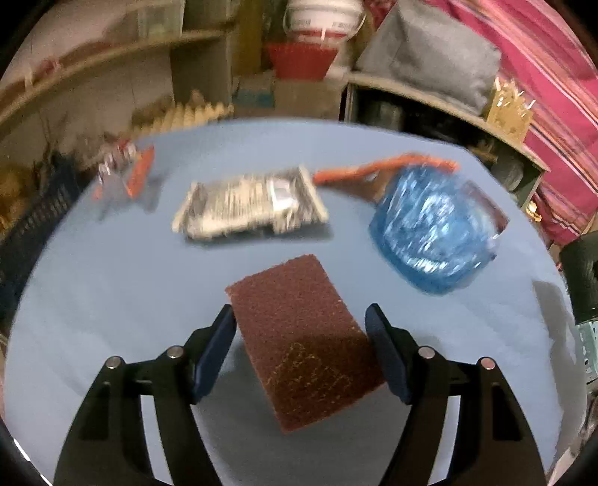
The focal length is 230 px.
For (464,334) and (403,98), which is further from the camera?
(403,98)

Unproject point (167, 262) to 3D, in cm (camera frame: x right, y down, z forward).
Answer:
(-10.7, 1.4, 16.4)

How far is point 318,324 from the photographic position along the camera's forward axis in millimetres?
106

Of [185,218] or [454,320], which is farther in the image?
[185,218]

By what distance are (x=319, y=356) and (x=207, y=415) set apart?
0.250 feet

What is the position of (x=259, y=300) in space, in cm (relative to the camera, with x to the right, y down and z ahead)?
(-2.1, 2.8, 11.5)

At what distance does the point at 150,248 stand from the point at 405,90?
2.330ft

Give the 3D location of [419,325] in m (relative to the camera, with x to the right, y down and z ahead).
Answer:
(0.084, 0.056, 0.137)

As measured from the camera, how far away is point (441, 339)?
129 mm

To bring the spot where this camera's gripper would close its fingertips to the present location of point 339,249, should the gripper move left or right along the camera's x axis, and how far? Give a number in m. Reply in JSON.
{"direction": "right", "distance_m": 0.032}

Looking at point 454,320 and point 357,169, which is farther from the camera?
point 357,169

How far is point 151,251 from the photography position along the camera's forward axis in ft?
0.558

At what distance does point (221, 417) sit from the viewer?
96 mm

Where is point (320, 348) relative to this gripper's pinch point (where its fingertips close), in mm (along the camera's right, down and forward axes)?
(10, 13, -32)

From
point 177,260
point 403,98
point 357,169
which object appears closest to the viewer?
point 177,260

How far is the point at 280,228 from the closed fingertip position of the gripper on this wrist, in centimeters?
6.4

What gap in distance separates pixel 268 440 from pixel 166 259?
0.151 metres

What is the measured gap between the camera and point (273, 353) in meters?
0.097

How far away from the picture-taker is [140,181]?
0.636ft

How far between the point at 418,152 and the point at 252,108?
526mm

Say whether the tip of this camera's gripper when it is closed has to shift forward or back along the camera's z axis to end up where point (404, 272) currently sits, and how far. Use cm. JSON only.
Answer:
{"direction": "forward", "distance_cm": 2.7}

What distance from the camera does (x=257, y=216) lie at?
165 mm

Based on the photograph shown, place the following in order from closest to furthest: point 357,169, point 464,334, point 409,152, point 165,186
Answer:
point 464,334 < point 357,169 < point 165,186 < point 409,152

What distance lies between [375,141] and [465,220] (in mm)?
240

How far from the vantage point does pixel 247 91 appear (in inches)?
22.76

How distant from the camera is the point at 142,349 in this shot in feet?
0.380

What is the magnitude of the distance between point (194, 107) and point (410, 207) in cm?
72.3
